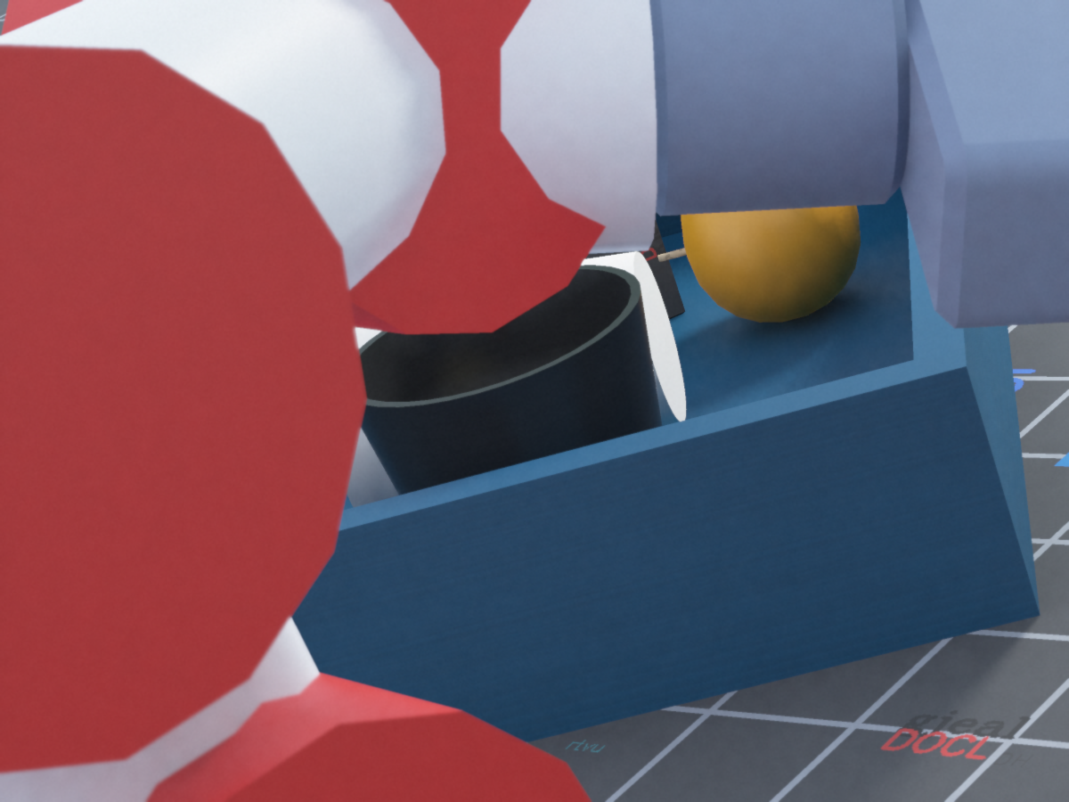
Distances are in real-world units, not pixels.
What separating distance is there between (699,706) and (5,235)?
53.7 cm

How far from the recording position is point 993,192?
691 mm

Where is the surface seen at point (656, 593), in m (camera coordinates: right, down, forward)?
(0.033, 0.052, 0.956)

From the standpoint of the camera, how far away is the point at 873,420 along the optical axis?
0.931 meters

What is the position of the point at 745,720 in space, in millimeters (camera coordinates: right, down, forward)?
(56, 86, 947)

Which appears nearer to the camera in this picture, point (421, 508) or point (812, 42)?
point (812, 42)

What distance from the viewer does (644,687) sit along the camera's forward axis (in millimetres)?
967

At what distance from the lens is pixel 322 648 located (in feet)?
3.183

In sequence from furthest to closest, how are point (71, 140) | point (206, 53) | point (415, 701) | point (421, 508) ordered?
point (421, 508), point (206, 53), point (415, 701), point (71, 140)

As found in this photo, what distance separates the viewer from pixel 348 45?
656 mm

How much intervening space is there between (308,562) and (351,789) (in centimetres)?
3.3

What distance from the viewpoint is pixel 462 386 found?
3.471 feet

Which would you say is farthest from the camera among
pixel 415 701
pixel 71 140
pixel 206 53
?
pixel 206 53

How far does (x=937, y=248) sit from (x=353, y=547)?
0.292 metres

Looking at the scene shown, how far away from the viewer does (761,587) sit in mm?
952

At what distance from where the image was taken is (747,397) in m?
1.151

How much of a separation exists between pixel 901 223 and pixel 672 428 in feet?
1.086

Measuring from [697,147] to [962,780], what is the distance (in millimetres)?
222

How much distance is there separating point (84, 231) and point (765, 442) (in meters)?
0.496

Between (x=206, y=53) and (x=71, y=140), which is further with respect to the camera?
(x=206, y=53)

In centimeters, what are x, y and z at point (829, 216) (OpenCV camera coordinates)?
(9.8, -6.1, 117.1)

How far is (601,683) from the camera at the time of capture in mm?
967
